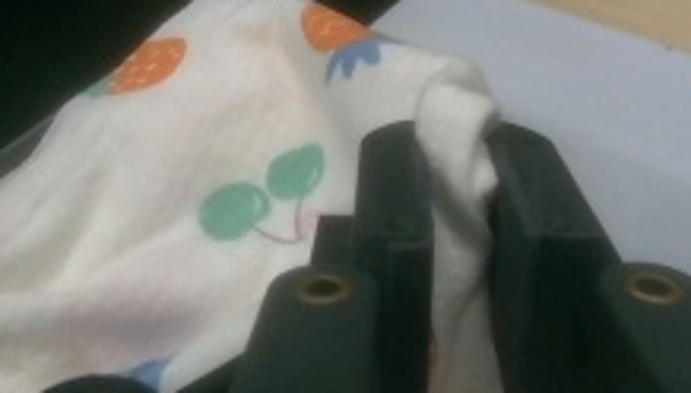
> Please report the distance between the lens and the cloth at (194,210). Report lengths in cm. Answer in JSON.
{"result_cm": 14.0}
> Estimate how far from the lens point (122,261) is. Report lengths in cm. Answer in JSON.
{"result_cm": 13.3}
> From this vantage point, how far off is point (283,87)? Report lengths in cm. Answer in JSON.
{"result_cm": 15.2}
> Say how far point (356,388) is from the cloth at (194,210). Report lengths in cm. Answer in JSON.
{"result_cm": 8.7}
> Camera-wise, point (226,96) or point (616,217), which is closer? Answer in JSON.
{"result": "point (226,96)"}
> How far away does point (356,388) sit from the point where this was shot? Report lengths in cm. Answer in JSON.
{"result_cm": 5.9}
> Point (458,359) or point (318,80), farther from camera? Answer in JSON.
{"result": "point (318,80)"}
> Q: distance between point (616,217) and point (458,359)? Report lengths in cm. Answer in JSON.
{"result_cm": 25.2}
